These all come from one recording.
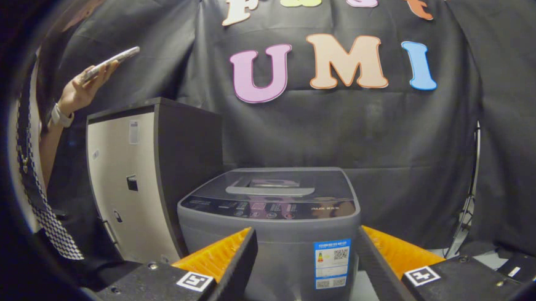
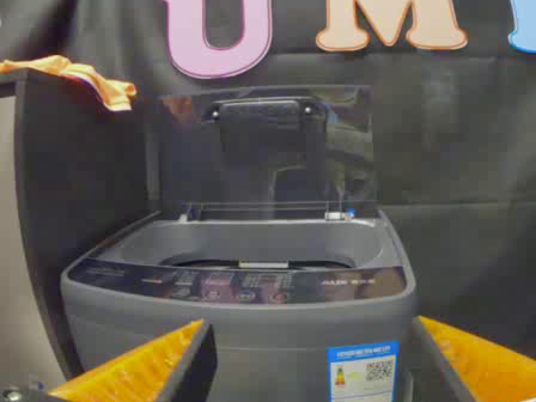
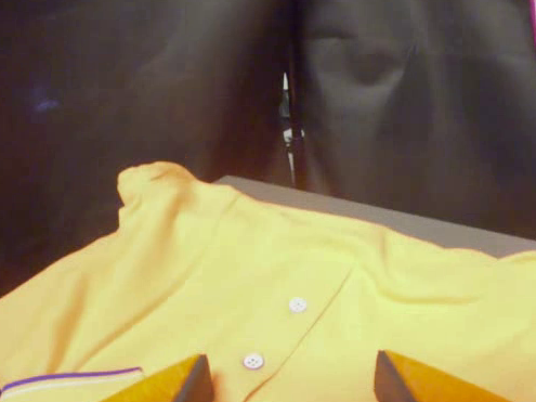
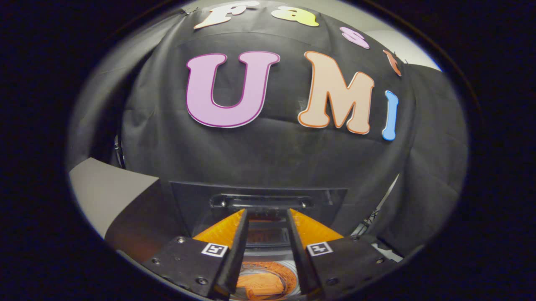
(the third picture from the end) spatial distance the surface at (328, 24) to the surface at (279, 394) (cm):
76.0
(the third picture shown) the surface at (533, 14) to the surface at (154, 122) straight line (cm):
49.0
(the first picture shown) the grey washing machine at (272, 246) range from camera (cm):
27.4
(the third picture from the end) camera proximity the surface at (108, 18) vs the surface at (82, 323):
surface at (82, 323)
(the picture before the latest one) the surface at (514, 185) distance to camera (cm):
39.2
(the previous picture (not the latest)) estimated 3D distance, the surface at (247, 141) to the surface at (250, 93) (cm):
8.4
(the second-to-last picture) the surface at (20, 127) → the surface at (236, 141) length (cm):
30.7
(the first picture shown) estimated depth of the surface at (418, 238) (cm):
69.0
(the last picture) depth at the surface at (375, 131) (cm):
45.3
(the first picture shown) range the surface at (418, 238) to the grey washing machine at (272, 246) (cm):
88.9
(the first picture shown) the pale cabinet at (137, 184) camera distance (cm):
39.4
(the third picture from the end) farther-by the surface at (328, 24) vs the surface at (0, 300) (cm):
34.8
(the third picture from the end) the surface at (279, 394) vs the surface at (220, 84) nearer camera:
surface at (279, 394)
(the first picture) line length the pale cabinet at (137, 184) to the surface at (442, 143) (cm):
108.8
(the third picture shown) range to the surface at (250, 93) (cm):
49.0
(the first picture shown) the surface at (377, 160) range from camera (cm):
72.2
